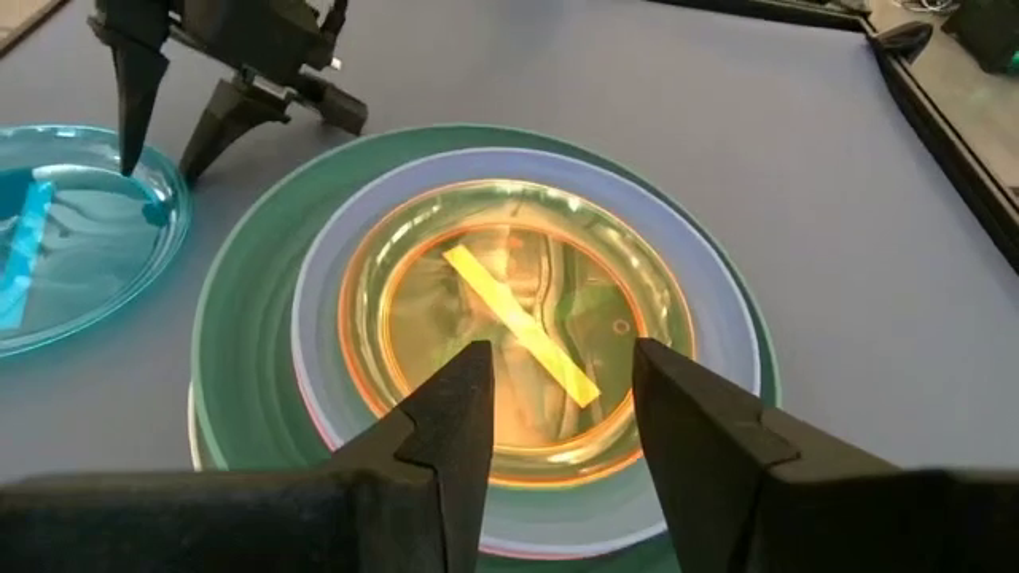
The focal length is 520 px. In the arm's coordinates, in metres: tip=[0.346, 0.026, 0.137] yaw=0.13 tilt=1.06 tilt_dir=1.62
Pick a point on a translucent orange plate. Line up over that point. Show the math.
Translucent orange plate: pixel (518, 319)
Where the gripper would land: (488, 541)
Error right in the picture ≈ 0.007 m
Error up in the picture ≈ 0.085 m
Picture right, in the arm's axes = (cos(yaw), sin(yaw)) = (cos(0.13), sin(0.13)) = (0.992, 0.130)
Picture up, in the arm's axes = (-sin(yaw), cos(yaw)) = (-0.130, 0.992)
Move = error right * picture right + error up * picture up = 0.007 * (0.992, 0.130) + 0.085 * (-0.130, 0.992) = (-0.004, 0.085) m
Target = tip + move = (0.346, 0.026) + (-0.004, 0.085) = (0.342, 0.111) m
Distance to move = sqrt((-0.004)^2 + 0.085^2) = 0.085 m
Lined up already (within 0.02 m)? 0.085 >= 0.02, so no
